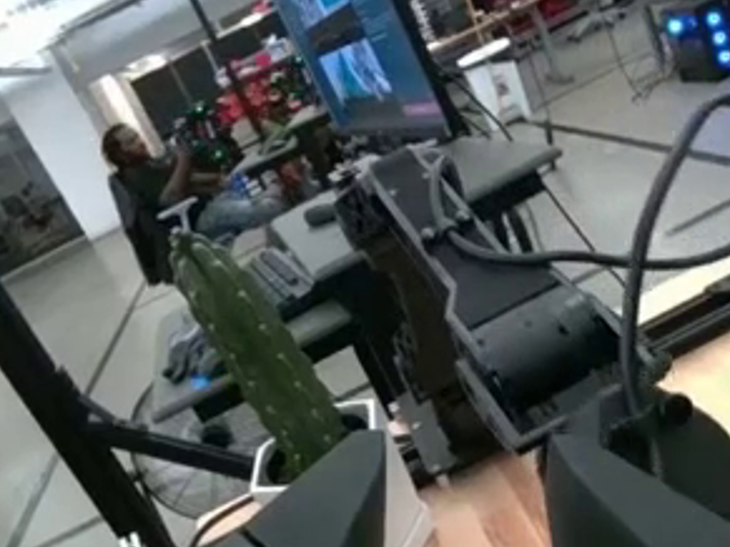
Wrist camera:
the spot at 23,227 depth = 5.64 meters
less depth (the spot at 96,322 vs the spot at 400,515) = the spot at 400,515
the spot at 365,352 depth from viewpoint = 1.37 meters
